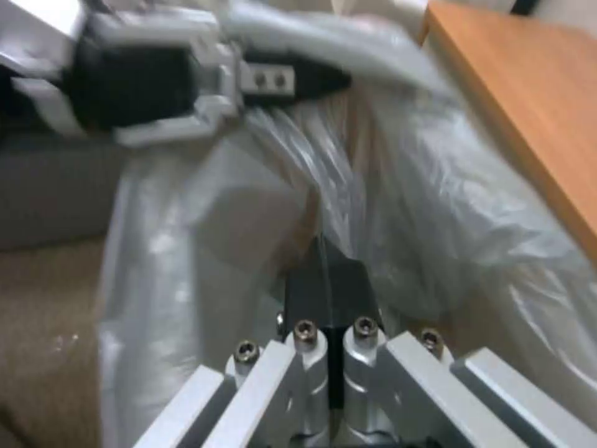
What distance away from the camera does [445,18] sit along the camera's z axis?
0.357 m

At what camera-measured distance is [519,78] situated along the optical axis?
323mm

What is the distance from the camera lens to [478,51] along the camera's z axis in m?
0.334

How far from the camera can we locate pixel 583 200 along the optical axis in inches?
9.51

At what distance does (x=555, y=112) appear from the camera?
0.993 ft

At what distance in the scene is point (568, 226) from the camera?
245 millimetres

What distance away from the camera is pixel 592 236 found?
22.8cm

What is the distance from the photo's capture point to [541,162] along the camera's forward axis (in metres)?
0.258

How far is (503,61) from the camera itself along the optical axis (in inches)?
13.20
